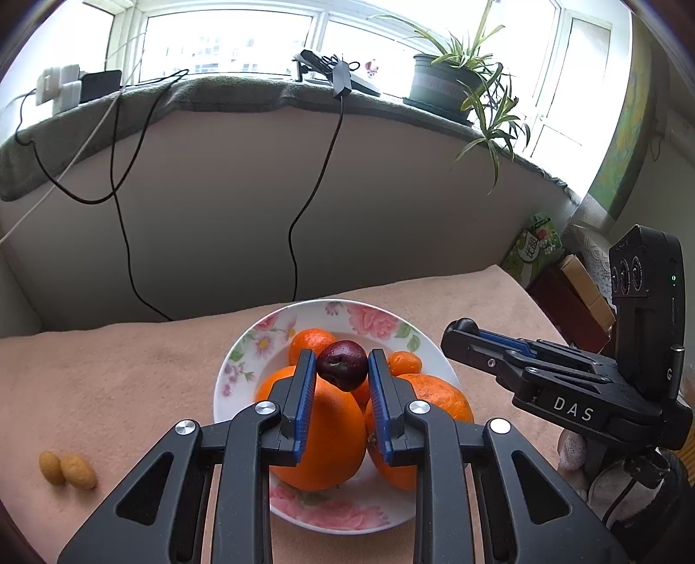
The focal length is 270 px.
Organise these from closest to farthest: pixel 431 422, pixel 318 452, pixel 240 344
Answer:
pixel 431 422, pixel 318 452, pixel 240 344

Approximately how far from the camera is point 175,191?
248 millimetres

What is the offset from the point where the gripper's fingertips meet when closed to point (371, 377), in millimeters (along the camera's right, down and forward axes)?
(12, 1, -28)

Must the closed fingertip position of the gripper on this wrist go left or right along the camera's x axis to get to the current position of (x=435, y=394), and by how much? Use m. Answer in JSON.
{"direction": "right", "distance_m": 0.046}

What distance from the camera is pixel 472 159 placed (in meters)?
0.402

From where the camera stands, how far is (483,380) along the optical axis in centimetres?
23.2

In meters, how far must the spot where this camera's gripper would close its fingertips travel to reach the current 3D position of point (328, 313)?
0.090

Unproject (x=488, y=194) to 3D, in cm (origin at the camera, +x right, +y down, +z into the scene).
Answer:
(31.3, -20.3, 48.5)

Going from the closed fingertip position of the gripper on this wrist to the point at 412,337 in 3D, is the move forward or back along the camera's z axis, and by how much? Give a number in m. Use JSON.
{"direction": "forward", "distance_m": 0.087}

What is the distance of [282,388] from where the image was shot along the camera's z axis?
9.0 centimetres

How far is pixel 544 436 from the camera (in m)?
0.185

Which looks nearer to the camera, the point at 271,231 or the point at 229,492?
the point at 229,492

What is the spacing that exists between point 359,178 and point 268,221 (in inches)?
5.46

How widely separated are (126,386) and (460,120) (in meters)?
0.579

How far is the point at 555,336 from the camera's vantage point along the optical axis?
30.4cm

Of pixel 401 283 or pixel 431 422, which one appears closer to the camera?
pixel 431 422

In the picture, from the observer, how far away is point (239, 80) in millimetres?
203

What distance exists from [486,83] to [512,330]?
340mm

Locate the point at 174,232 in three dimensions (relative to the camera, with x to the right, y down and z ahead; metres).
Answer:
(-0.209, -0.070, 0.280)

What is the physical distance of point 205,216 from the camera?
287 millimetres

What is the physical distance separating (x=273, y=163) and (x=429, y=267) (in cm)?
41.7

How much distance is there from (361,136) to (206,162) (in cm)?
19.2

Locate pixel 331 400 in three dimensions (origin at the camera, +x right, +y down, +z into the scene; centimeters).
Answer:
(-0.6, 5.6, 12.6)

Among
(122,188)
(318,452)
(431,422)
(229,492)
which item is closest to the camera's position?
(229,492)

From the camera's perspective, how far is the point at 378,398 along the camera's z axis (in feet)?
0.278
